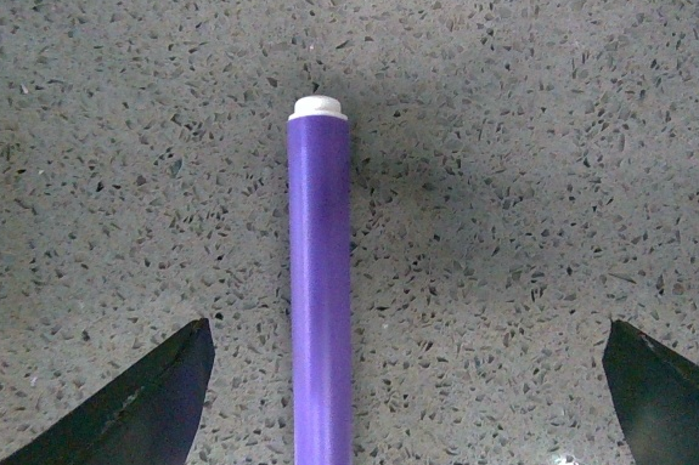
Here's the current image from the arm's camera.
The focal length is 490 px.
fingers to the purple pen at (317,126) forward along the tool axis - 4.0cm
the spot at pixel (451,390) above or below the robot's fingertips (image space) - below
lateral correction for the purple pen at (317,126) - left
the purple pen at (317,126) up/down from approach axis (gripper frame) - 3.3cm up
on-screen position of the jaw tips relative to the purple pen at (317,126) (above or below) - below
